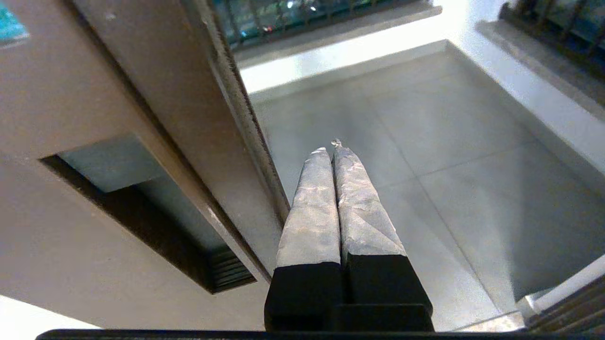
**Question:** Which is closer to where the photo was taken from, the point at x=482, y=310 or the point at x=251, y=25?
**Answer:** When the point at x=482, y=310 and the point at x=251, y=25 are compared by distance to the camera, the closer is the point at x=482, y=310.

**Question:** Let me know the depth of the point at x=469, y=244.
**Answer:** The point at x=469, y=244 lies at roughly 1.14 meters from the camera.

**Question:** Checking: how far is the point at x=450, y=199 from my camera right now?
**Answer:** The point at x=450, y=199 lies at roughly 1.26 meters from the camera.

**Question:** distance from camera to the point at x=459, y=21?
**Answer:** The camera is separated from the point at x=459, y=21 by 1.68 meters.

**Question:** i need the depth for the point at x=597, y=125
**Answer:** The picture puts the point at x=597, y=125 at a depth of 1.11 meters.

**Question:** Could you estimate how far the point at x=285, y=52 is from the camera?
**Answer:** From the viewpoint of this photo, the point at x=285, y=52 is 1.65 meters away.

